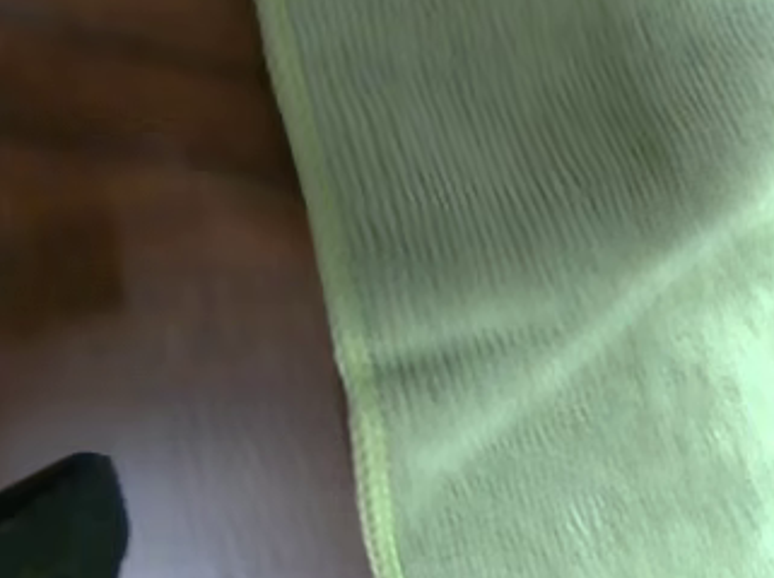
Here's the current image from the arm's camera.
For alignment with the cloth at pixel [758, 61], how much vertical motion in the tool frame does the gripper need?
Up 2.9 cm.

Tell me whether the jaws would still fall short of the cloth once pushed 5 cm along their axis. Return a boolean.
True

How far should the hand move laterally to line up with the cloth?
Right 6.0 cm.

